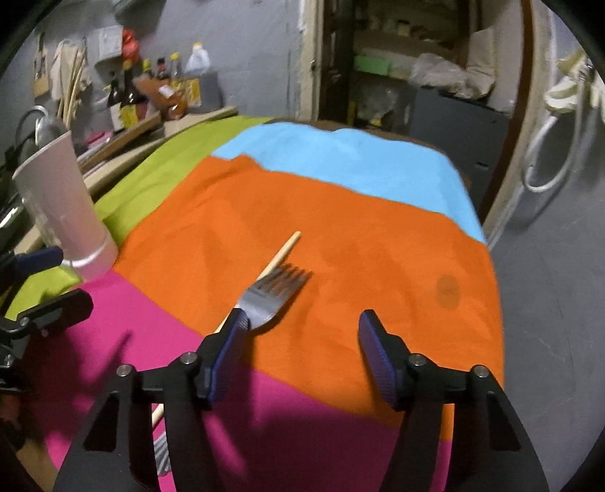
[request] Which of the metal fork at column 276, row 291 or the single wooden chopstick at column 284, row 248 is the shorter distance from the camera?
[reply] the metal fork
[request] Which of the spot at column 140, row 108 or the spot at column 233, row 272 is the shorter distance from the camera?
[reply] the spot at column 233, row 272
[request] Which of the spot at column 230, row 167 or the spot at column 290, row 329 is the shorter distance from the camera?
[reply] the spot at column 290, row 329
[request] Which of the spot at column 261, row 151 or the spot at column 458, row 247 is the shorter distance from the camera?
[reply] the spot at column 458, row 247
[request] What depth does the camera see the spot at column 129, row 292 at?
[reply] 0.143m
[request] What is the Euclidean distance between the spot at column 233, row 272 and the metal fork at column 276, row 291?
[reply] 0.042m
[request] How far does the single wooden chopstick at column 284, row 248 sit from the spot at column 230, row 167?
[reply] 0.140m
